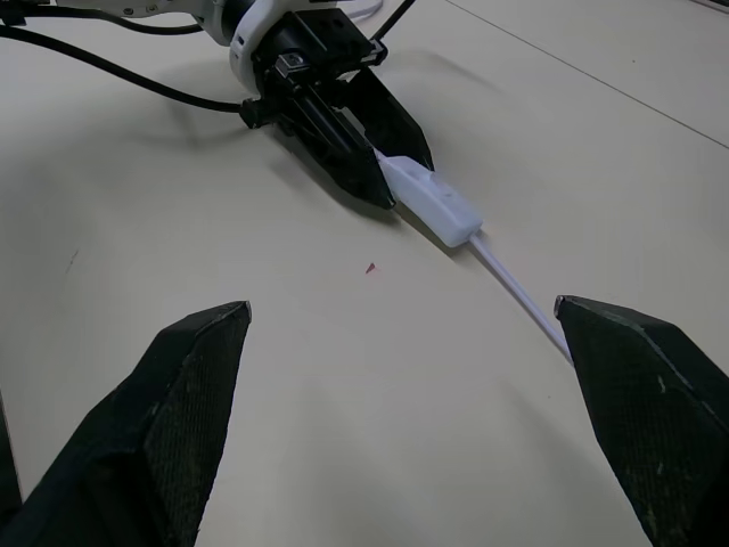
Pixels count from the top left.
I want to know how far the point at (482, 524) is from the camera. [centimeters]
Around 14.8 cm
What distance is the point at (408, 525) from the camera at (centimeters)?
Around 14.6 cm
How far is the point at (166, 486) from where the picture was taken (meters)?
Around 0.061 m
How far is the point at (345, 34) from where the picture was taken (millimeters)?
Around 235 mm
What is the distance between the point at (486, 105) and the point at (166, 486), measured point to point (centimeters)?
Around 30.2 cm
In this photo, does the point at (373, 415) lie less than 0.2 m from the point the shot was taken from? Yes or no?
Yes
